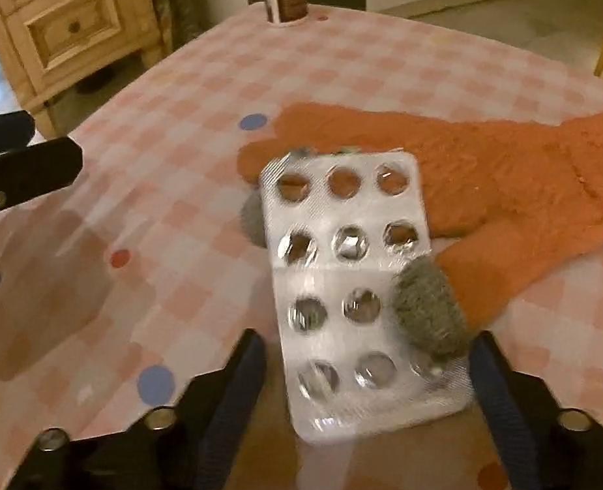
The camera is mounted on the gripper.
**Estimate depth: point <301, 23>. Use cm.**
27.8 cm

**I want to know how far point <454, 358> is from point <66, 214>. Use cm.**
19.0 cm

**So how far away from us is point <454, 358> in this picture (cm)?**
11.3 cm

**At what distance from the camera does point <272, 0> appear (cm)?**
26.1 cm

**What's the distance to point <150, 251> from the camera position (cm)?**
16.1 cm

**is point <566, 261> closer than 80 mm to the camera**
no

